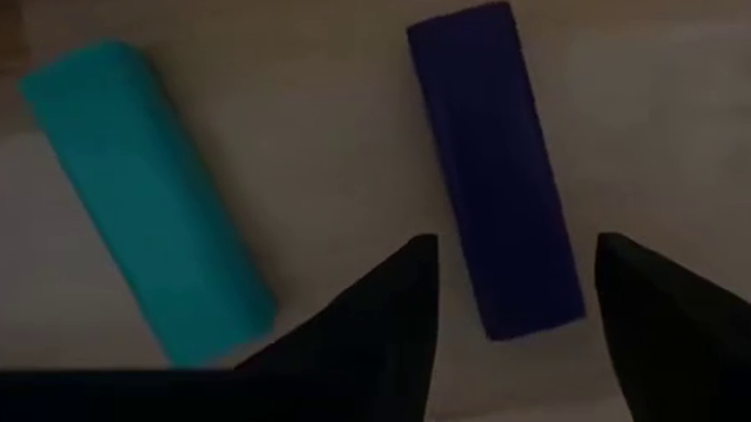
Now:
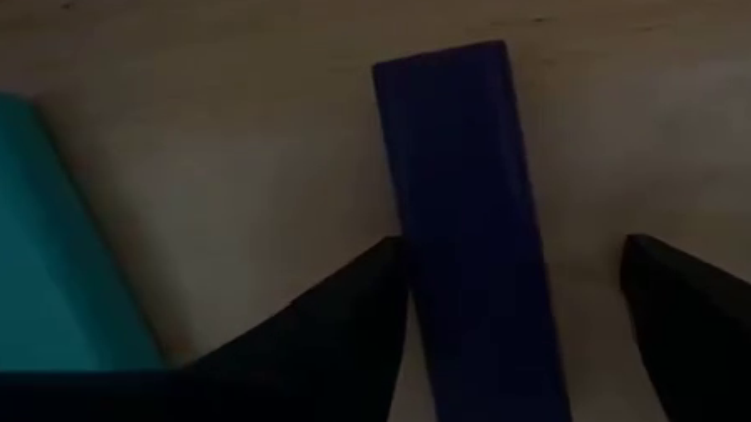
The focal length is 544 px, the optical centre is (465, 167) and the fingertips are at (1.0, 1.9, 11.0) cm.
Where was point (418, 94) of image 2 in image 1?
[447, 53]
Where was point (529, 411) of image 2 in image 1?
[545, 283]
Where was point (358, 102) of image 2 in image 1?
[398, 54]
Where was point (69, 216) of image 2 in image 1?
[178, 144]
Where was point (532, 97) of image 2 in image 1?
[538, 47]
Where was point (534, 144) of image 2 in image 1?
[540, 84]
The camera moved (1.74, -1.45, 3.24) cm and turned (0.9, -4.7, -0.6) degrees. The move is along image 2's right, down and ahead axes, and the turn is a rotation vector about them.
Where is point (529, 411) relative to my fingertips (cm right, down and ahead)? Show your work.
Same point in image 1: (545, 283)
Lens distortion: small
Corrected for the turn = (545, 283) rotated by (-0.9, 4.7, 0.6) degrees = (590, 295)
Parallax in y = 295 - 411 = -116 px
Pixels from centre = 295 - 167 = 128 px
Depth = (focal length × move down - pixels from centre × move ahead) / parallax = (544 × (-1.45) - 128 × 3.24) / (-116) = (-788.8 - 414.72) / (-116) = -1203.52 / (-116) = 10.4 cm
Right of the camera = (x - centre x) × depth / focal length = (529 - 465) × 10.4 / 544 = 1.2 cm
Down from the camera = (y - centre y) × depth / focal length = (411 - 167) × 10.4 / 544 = 4.7 cm
From the fingertips = (right, down, depth) - fingertips = (1.2, 4.7, 10.4) - (1.0, 1.9, 11.0) = (0.2, 2.8, -0.6) cm
Between the fingers? no
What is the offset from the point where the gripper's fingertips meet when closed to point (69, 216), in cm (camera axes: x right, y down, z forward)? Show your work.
Same point in image 1: (178, 144)
Lens distortion: small
Corrected for the turn = (178, 144) rotated by (-0.9, 4.7, 0.6) degrees = (233, 151)
Parallax in x = 233 - 69 = 164 px
Pixels from centre = 233 - 465 = -232 px
Depth = (focal length × move right - pixels from centre × move ahead) / parallax = (544 × 1.74 - (-232) × 3.24) / 164 = (946.56 - (-751.68)) / 164 = 1698.24 / 164 = 10.4 cm
Right of the camera = (x - centre x) × depth / focal length = (69 - 465) × 10.4 / 544 = -7.6 cm
Down from the camera = (y - centre y) × depth / focal length = (216 - 167) × 10.4 / 544 = 0.9 cm
From the fingertips = (right, down, depth) - fingertips = (-7.6, 0.9, 10.4) - (1.0, 1.9, 11.0) = (-8.6, -1.0, -0.6) cm
Between the fingers? no
